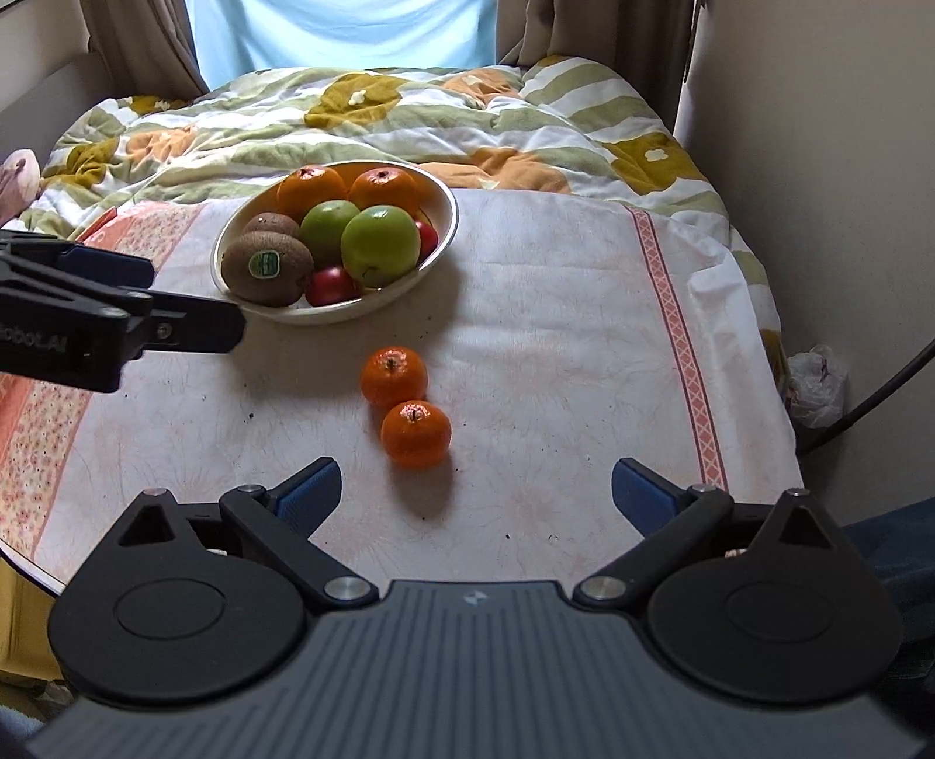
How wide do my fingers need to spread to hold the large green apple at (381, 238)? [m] 0.053 m
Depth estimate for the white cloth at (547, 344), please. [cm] 29.0 cm
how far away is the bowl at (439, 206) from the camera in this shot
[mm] 343 mm
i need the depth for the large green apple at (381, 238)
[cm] 26.2 cm
